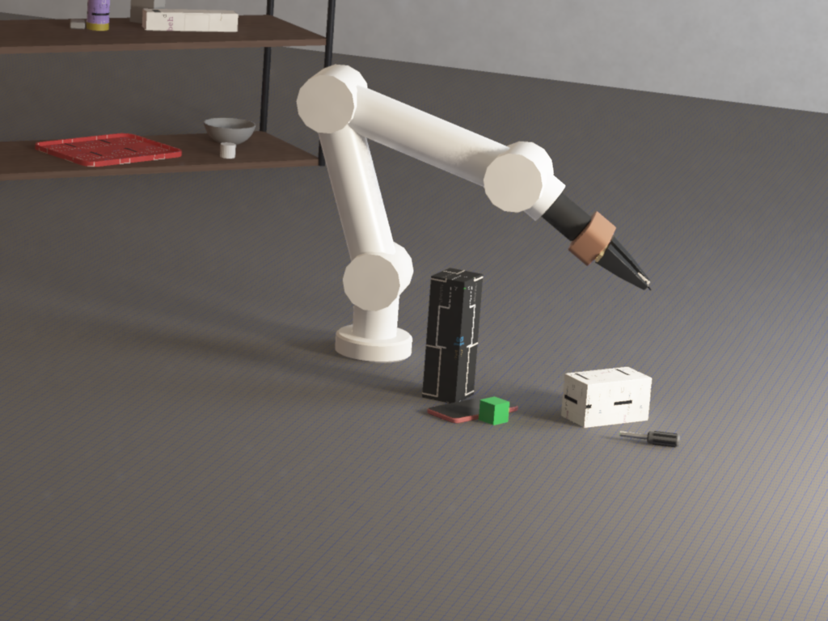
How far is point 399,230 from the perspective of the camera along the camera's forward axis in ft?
20.326

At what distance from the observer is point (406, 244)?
19.948 ft

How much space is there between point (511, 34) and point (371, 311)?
9.185 feet

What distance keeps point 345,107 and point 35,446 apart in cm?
86.8

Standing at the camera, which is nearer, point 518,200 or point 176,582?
point 176,582

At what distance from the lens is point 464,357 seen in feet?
16.518

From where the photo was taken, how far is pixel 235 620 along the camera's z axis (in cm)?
401.2

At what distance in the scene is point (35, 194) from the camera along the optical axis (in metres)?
6.271

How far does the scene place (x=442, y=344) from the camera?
5022mm

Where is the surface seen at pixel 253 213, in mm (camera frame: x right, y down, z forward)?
(-329, -200, 6249)

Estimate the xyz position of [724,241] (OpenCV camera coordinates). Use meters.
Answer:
(0.642, -0.143, 6.302)

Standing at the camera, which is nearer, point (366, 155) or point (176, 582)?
point (176, 582)

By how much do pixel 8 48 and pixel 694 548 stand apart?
242.1cm

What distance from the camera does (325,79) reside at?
5.143 m

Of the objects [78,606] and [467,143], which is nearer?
[78,606]

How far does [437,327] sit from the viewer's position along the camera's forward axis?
502.0 cm

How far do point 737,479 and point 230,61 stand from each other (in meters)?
3.368

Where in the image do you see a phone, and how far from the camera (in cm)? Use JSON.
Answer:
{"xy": [462, 410], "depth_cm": 497.8}
